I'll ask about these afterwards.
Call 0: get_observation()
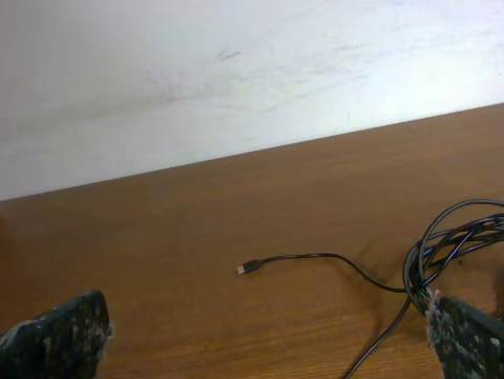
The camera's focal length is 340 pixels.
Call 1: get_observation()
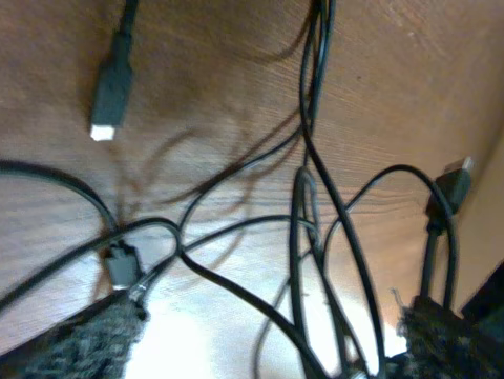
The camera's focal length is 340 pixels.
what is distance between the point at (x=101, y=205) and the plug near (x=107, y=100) approx. 2 inches
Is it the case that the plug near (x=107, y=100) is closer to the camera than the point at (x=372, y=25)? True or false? true
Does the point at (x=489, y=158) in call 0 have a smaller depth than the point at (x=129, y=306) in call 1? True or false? false
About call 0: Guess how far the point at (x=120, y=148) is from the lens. approx. 25 inches
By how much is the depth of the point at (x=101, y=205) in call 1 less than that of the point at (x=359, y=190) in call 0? 11 inches
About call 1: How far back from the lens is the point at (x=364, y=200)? approx. 13 inches
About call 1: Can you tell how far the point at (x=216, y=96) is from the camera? approx. 7 inches
